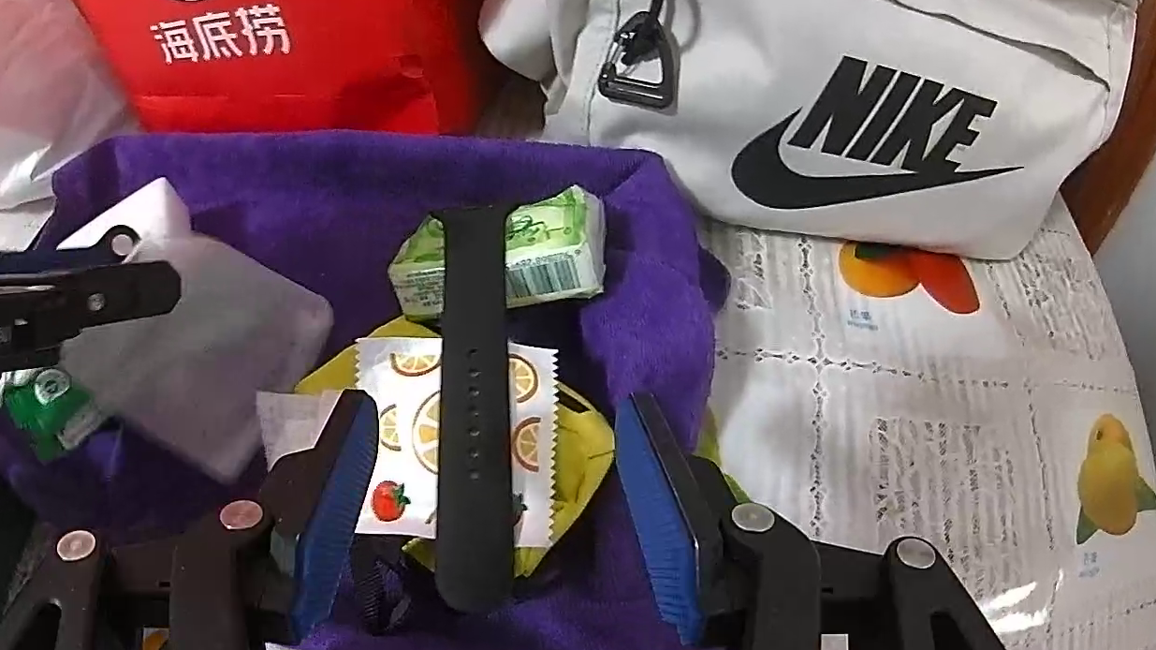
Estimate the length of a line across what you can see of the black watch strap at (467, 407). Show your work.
Physical size ≈ 2.0 cm
Opposite edges: (439, 407), (510, 408)
Size in pixels = sqrt((510 - 439)^2 + (408 - 407)^2) = 71 px
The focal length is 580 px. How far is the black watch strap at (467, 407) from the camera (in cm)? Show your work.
Depth = focal length * physical size / size in pixels = 580 * 2.0 / 71 = 16.3 cm
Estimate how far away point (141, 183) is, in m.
0.304
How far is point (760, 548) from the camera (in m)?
0.070
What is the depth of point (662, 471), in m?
0.091
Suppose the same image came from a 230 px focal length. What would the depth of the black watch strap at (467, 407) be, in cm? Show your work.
Depth = focal length * physical size / size in pixels = 230 * 2.0 / 71 = 6.5 cm
